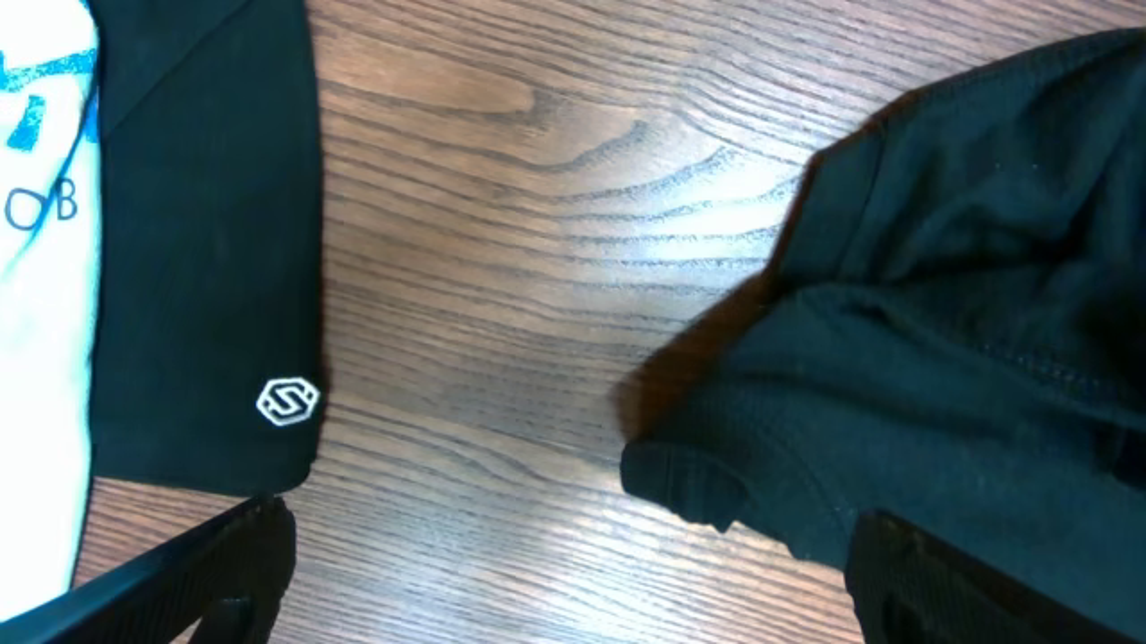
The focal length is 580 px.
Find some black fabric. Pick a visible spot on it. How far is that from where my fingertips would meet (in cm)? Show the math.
Where the fingertips would meet: at (571, 529), depth ≈ 9.5 cm
Black fabric: at (208, 330), depth ≈ 20.2 cm
Ahead = object depth − fingertip depth = 20.2 − 9.5 = 10.7 cm
Right of the fingertips ≈ -12.8 cm
Down from the fingertips ≈ -3.2 cm
Distance = √(ahead² + right² + down²) = √(10.7² + (-12.8)² + (-3.2)²) = 17.0 cm
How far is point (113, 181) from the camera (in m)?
0.198
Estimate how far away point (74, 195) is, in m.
0.193
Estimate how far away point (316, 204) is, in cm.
19.9
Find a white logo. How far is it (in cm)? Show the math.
Pixel: (289, 399)
Opposite edges: (264, 387), (310, 414)
Span in pixels = √((310 − 264)² + (414 − 387)²) = 53 px
Physical span ≈ 1.8 cm
Depth = focal length × physical span ÷ span in pixels = 580 × 1.8 ÷ 53 = 19.7 cm
